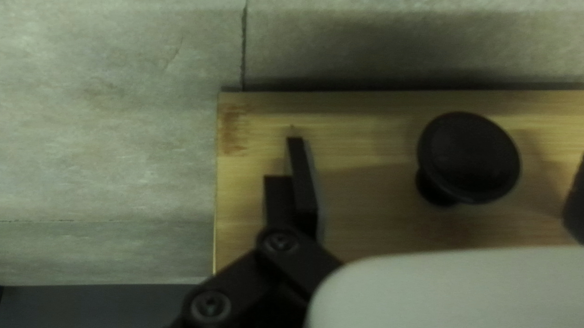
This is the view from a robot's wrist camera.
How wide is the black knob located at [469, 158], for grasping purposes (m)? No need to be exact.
0.03m
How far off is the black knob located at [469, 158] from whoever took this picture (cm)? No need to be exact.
15cm
